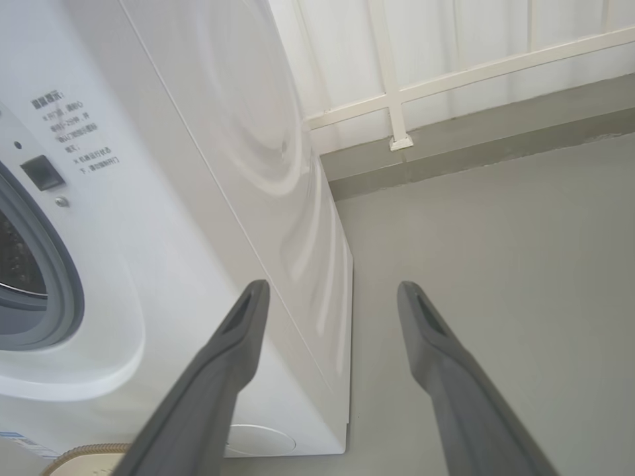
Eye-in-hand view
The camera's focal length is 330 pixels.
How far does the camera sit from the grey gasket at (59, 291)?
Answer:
299 millimeters.
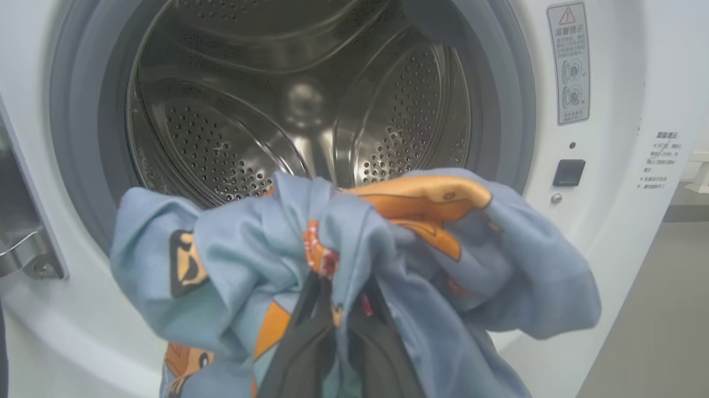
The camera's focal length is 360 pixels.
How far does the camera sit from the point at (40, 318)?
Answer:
258 millimeters.
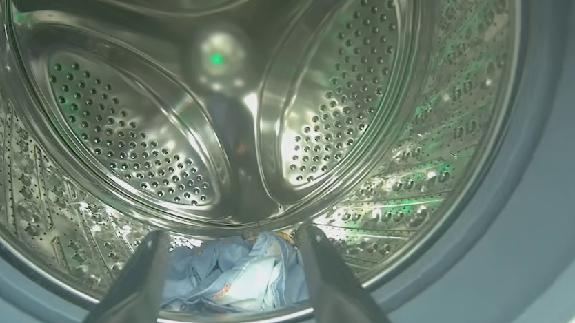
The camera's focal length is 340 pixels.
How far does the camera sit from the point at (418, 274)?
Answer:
207 millimeters.
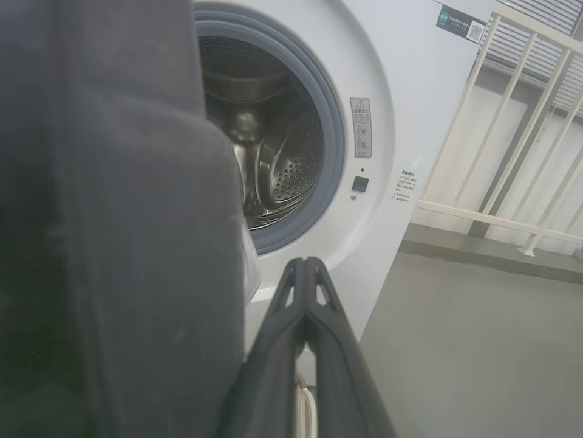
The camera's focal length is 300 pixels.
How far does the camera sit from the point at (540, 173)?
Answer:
1381 millimeters.
